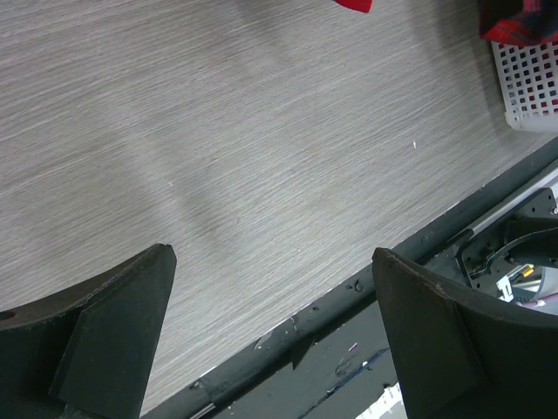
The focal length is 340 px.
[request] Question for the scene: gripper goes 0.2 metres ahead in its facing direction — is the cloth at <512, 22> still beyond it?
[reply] Yes.
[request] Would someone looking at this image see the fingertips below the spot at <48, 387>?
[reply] No.
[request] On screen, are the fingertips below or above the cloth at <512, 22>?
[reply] Below.
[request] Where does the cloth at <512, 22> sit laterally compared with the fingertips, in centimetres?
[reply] 23.9 centimetres to the right.
